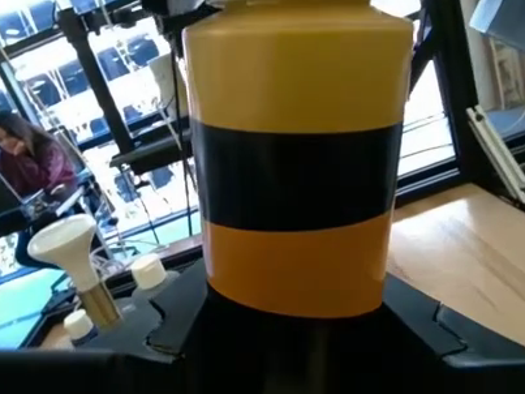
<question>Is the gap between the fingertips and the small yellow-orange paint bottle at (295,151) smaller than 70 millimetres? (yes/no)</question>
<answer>yes</answer>
